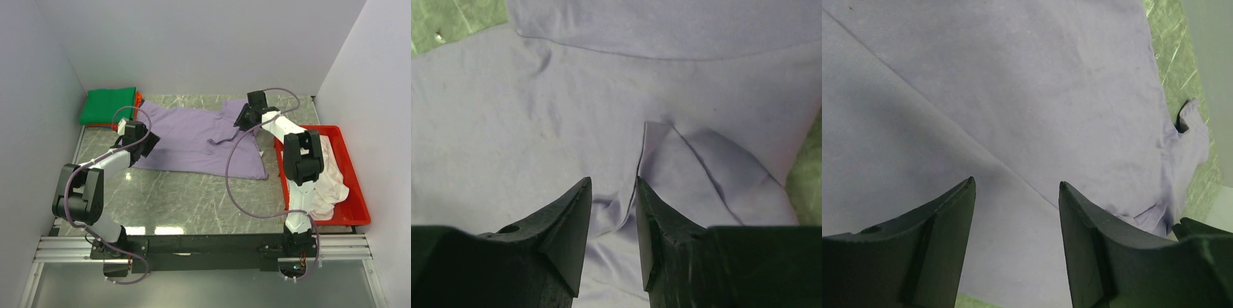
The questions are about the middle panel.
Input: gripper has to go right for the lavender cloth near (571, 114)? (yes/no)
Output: no
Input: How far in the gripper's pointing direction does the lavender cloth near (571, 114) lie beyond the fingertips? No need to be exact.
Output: 3 inches
